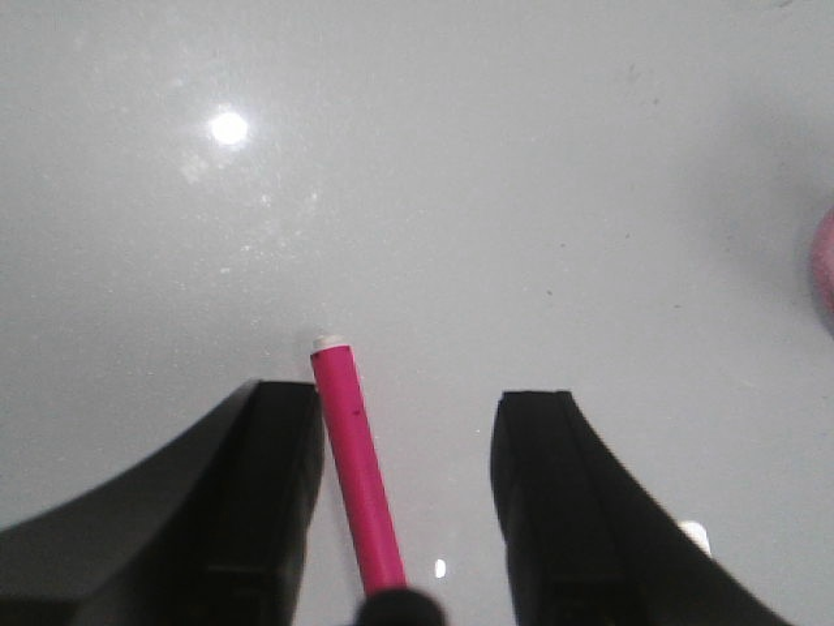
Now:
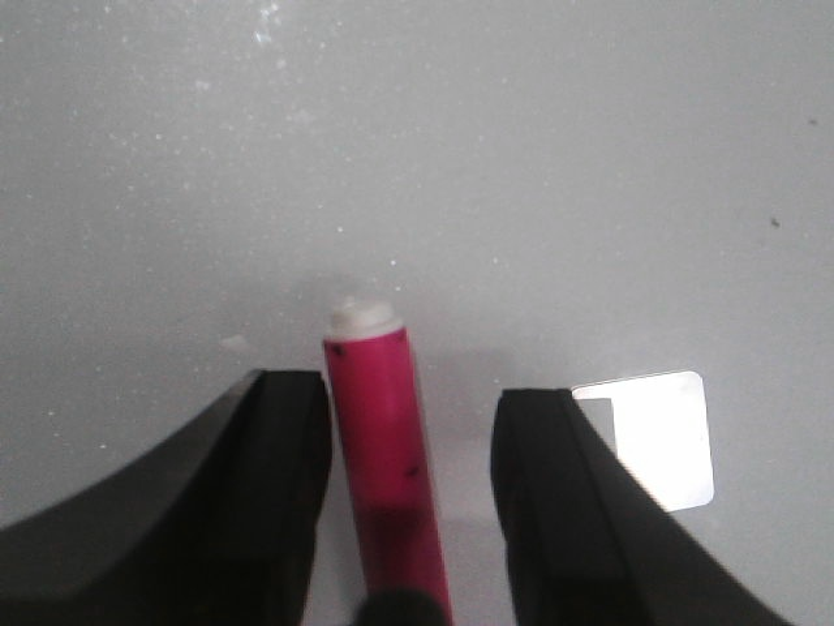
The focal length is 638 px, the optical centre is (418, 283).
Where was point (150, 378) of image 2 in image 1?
[246, 376]
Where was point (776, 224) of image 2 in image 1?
[549, 296]
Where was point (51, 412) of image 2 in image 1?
[198, 393]
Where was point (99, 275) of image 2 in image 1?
[224, 327]
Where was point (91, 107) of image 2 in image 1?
[225, 252]
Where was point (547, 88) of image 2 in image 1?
[433, 236]
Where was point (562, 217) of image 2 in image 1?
[443, 294]
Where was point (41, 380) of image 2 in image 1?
[194, 377]
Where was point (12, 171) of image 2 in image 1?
[188, 281]
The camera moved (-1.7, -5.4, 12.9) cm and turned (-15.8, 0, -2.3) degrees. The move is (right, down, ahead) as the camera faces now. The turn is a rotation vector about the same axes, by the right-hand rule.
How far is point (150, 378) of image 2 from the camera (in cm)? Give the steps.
In image 1: (246, 376)
Lens distortion: small
Corrected for the turn = (246, 376) rotated by (15.8, 0, 2.3) degrees = (246, 192)
Parallax in y = 192 - 378 = -186 px
Pixels from centre = 192 - 283 = -91 px
Depth = (focal length * move down - pixels from centre * move ahead) / parallax = (638 * (-5.4) - (-91) * 12.9) / (-186) = (-3445.2 - (-1173.9)) / (-186) = -2271.3 / (-186) = 12.2 cm
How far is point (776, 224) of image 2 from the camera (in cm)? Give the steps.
In image 1: (549, 296)
Lens distortion: small
Corrected for the turn = (549, 296) rotated by (15.8, 0, 2.3) degrees = (556, 122)
Parallax in x = 556 - 776 = -220 px
Pixels from centre = 556 - 418 = 138 px
Depth = (focal length * move right - pixels from centre * move ahead) / parallax = (638 * (-1.7) - 138 * 12.9) / (-220) = (-1084.6 - 1780.2) / (-220) = -2864.8 / (-220) = 13.0 cm
